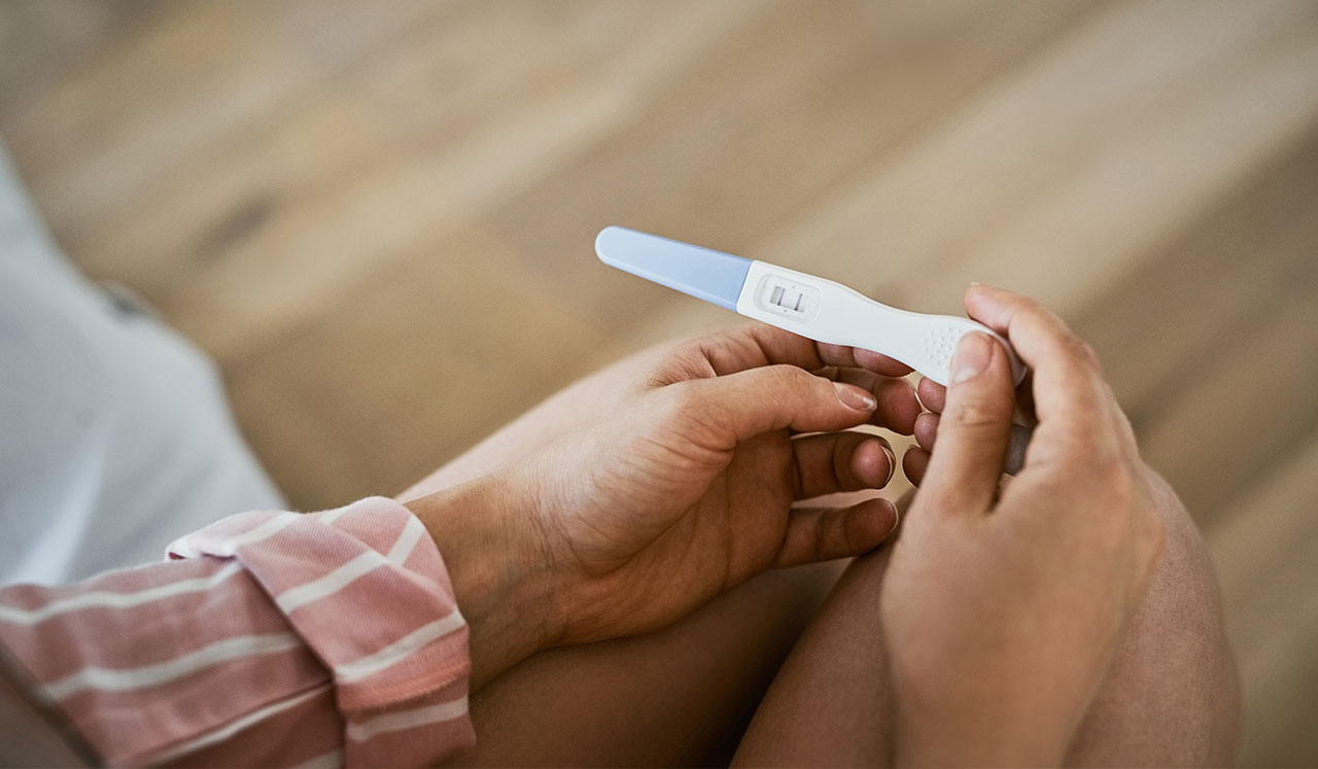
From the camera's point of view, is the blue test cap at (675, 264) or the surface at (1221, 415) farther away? The surface at (1221, 415) lies farther out.
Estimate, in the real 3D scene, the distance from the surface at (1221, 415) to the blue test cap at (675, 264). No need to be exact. That's roughly 25 centimeters.
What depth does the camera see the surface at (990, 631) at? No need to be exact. 25 centimeters, roughly.
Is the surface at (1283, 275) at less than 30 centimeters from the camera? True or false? false
